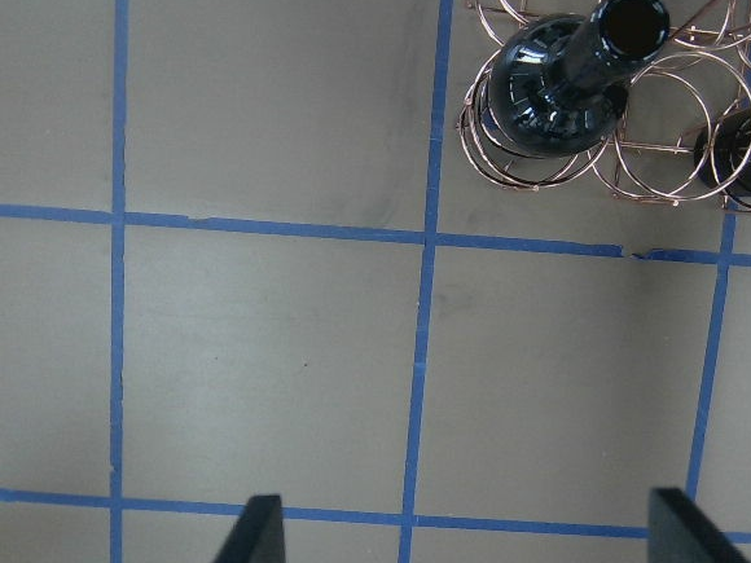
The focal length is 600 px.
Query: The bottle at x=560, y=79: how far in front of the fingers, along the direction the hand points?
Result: Along the tool axis, the bottle at x=560, y=79 sits beyond the tool tip by 12.2 centimetres.
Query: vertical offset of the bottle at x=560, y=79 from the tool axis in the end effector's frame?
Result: In the end effector's frame, the vertical correction needed to align with the bottle at x=560, y=79 is 14.0 centimetres up.
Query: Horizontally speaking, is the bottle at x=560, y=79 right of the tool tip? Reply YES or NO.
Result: YES
